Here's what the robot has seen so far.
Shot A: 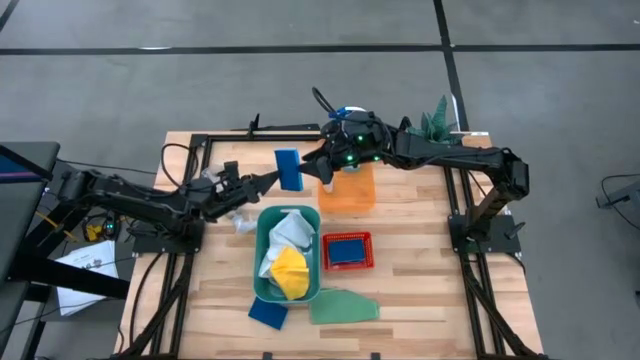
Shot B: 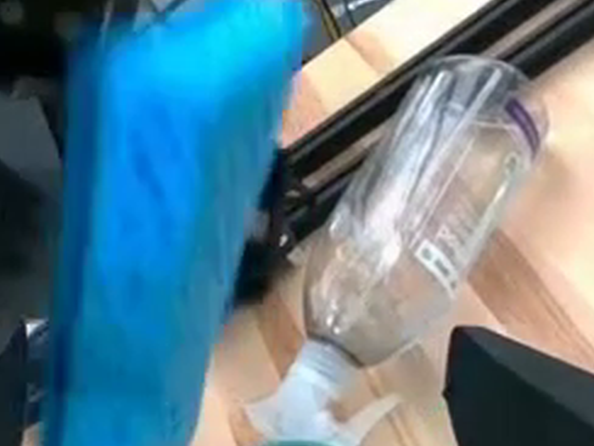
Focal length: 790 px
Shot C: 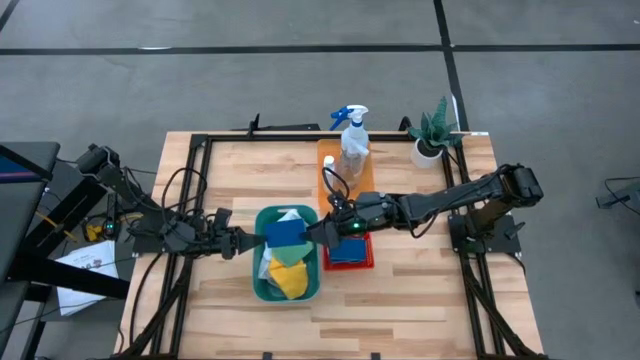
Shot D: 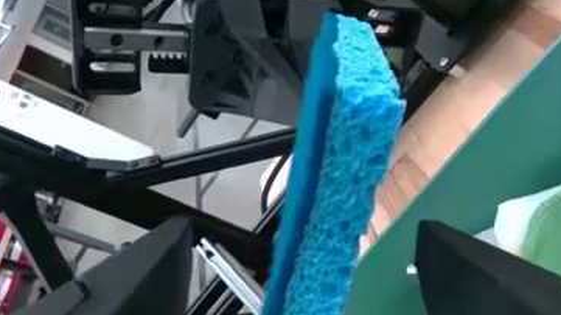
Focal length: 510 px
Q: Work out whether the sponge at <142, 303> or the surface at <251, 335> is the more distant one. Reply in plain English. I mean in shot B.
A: The surface at <251, 335> is further away.
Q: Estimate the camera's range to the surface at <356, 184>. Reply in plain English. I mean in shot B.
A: 49.7 centimeters.
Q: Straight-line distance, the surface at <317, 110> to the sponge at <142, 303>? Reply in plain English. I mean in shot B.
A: ~56.5 centimeters
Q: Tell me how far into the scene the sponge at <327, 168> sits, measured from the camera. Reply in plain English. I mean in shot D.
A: It's about 7.5 centimeters away.
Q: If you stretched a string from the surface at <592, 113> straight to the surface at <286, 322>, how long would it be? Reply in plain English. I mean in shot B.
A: Around 23.6 centimeters, point to point.
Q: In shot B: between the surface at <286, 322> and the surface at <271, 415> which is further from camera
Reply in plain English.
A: My answer is the surface at <286, 322>.
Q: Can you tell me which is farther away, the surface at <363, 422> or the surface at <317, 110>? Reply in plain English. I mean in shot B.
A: Farther: the surface at <317, 110>
